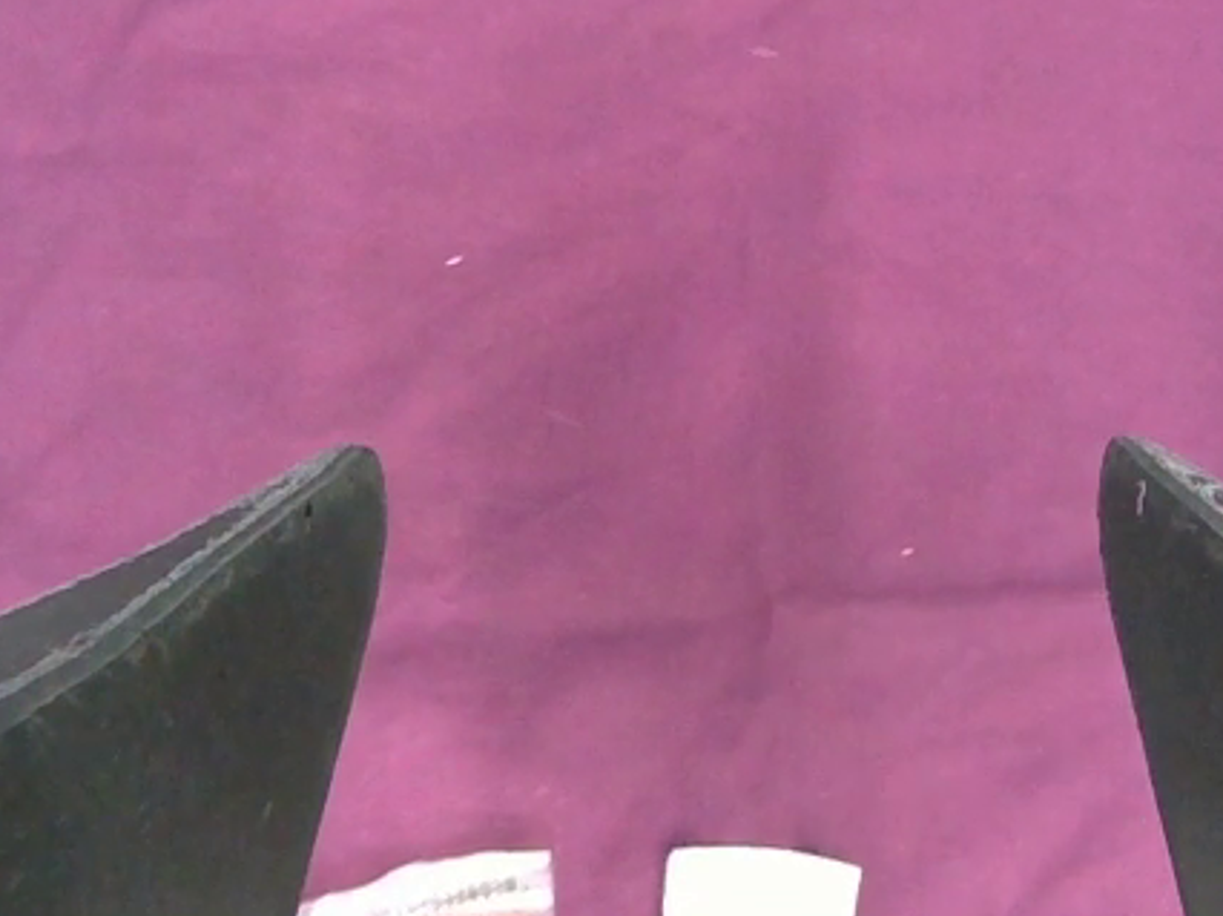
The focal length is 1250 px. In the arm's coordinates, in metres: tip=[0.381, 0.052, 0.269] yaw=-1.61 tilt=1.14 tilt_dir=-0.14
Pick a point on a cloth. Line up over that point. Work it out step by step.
Cloth: at (635, 139)
Going straight down, the gripper lands at: (564, 563)
Error right in the image ≈ 0.019 m
Error up in the image ≈ 0.142 m
Image right, in the arm's axes = (cos(yaw), sin(yaw)) = (cos(-1.61), sin(-1.61)) = (-0.039, -0.999)
Image up, in the arm's axes = (-sin(yaw), cos(yaw)) = (0.999, -0.039)
Move = error right × image right + error up × image up = 0.019 × (-0.039, -0.999) + 0.142 × (0.999, -0.039) = (0.141, -0.025) m
Target = tip + move = (0.381, 0.052) + (0.141, -0.025) = (0.522, 0.027) m
Length of the move = √(0.141² + (-0.025)²) = 0.143 m
Already lined up (within 0.02 m)? 0.143 ≥ 0.02, so no
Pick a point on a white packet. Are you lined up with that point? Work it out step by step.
White packet: at (762, 905)
Going straight down, the gripper lands at: (564, 563)
Error right in the image ≈ 0.063 m
Error up in the image ≈ -0.103 m
Image right, in the arm's axes = (cos(yaw), sin(yaw)) = (cos(-1.61), sin(-1.61)) = (-0.039, -0.999)
Image up, in the arm's axes = (-sin(yaw), cos(yaw)) = (0.999, -0.039)
Move = error right × image right + error up × image up = 0.063 × (-0.039, -0.999) + (-0.103) × (0.999, -0.039) = (-0.105, -0.059) m
Target = tip + move = (0.381, 0.052) + (-0.105, -0.059) = (0.276, -0.007) m
Length of the move = √((-0.105)² + (-0.059)²) = 0.120 m
Lined up (within 0.02 m)? 0.120 ≥ 0.02, so no
